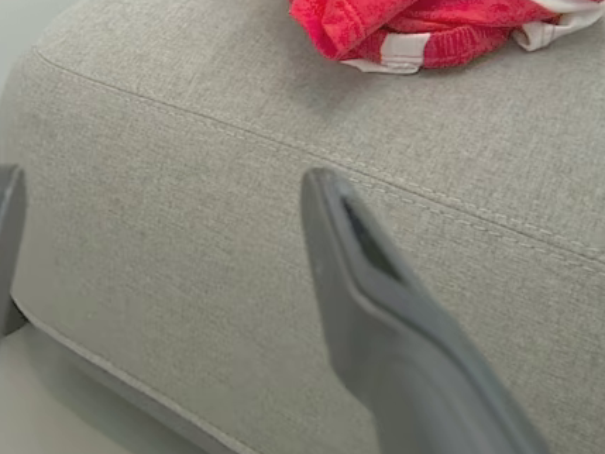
the point at (100,268) z distance from camera:
17.1 inches
the point at (0,7) observed depth:
28.2 inches
camera depth of the point at (428,96):
14.7 inches
the point at (41,403) distance to camera:
23.3 inches
the point at (542,123) depth estimate:
14.2 inches
real distance the point at (549,144) to the point at (428,96):
2.4 inches
